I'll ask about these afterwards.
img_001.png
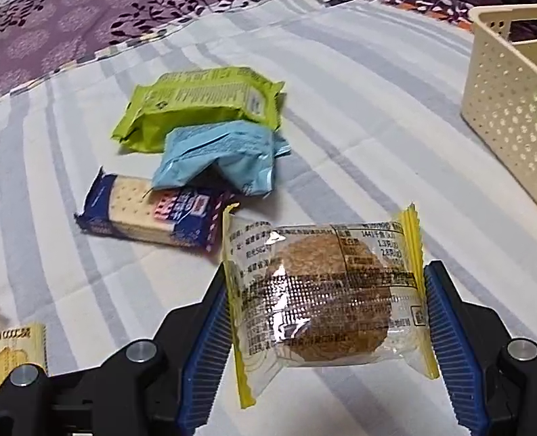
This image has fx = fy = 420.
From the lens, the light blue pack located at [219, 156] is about 27.6 centimetres away.
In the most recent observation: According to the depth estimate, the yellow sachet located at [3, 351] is 23.6 centimetres from the camera.
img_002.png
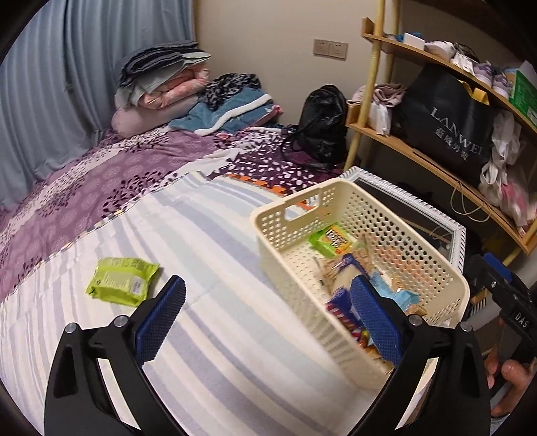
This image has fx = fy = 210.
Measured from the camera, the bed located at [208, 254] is 34.7 centimetres away.
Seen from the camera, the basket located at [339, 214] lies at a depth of 36.4 centimetres.
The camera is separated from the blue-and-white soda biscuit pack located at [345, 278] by 21.5 centimetres.
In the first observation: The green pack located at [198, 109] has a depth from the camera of 33.3 centimetres.
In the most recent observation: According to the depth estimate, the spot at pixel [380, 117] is 49.8 centimetres from the camera.
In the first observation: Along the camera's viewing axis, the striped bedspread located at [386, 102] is 37.6 centimetres out.
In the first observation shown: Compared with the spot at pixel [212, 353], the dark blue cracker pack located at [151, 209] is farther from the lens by 20.1 centimetres.
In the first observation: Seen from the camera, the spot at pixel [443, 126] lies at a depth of 35.0 centimetres.
